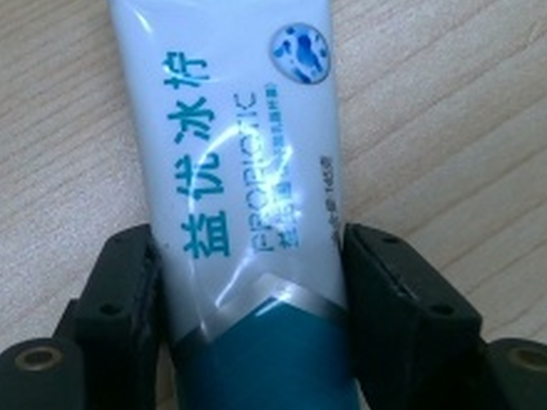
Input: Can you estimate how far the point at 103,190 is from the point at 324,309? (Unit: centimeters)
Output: 5.4 centimeters
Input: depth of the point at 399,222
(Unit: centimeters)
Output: The depth is 11.7 centimeters.
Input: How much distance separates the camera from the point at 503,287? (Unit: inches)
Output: I'd estimate 4.7 inches.
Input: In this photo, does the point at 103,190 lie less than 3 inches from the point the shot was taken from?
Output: no
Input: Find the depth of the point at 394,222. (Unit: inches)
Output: I'd estimate 4.6 inches.
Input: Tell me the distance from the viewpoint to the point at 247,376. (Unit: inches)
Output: The camera is 3.1 inches from the point at 247,376.
